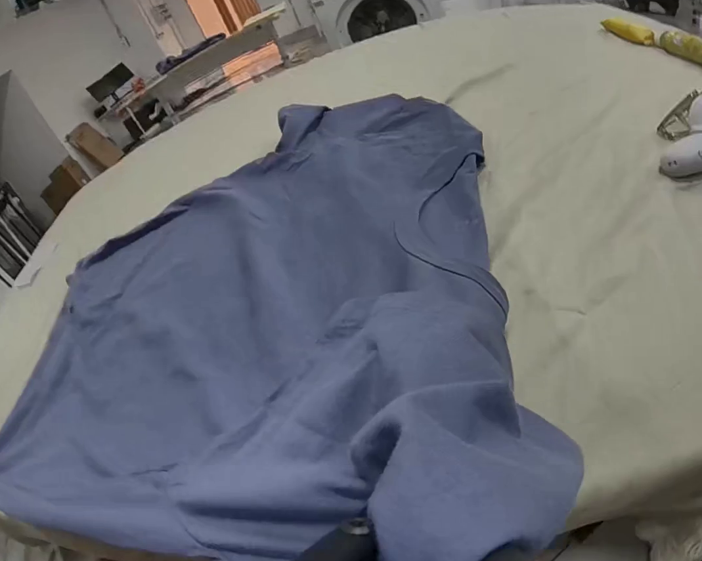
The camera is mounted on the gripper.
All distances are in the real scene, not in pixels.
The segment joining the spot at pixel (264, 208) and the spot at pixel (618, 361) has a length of 0.366 m.
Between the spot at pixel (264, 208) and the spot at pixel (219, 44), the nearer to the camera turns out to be the spot at pixel (264, 208).
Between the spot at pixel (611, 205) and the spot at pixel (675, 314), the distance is 0.111 m.
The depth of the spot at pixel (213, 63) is 1.709 m.
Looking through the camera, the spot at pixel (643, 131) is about 0.293 m away.
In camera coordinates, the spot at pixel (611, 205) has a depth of 0.245 m.
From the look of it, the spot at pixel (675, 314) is 0.169 m from the camera.
